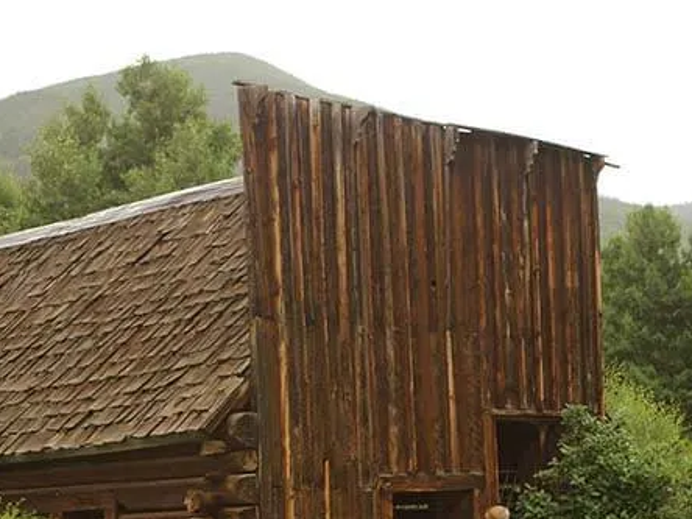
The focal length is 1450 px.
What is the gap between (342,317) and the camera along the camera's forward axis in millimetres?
16256

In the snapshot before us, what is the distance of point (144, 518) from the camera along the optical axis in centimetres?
1596

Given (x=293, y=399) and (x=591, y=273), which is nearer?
(x=293, y=399)

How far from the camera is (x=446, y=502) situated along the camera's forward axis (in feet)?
57.2

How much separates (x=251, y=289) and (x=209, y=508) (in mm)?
2363

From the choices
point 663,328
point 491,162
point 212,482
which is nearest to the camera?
point 212,482

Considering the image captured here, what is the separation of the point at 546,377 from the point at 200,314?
4.66 meters

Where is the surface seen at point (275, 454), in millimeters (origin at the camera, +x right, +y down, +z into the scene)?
(-744, 2043, 15163)

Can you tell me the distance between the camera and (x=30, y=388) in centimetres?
1835

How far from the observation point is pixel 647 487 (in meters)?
17.6

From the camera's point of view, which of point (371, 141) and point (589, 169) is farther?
point (589, 169)

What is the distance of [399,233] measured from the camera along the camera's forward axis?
17.2m

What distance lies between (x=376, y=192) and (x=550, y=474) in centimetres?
420

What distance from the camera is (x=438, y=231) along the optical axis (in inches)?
695

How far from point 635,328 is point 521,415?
25.3m

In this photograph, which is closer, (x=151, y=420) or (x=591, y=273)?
(x=151, y=420)

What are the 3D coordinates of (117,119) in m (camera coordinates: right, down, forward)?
(-8.01, -4.92, 50.98)

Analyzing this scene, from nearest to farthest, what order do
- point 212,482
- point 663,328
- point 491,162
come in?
1. point 212,482
2. point 491,162
3. point 663,328

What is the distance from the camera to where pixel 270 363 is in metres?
15.4

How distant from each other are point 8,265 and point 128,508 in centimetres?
774

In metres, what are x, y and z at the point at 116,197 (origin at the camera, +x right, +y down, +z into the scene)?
(-7.00, -1.90, 44.14)

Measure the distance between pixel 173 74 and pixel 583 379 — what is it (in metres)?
32.6

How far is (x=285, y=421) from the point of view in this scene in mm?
15340
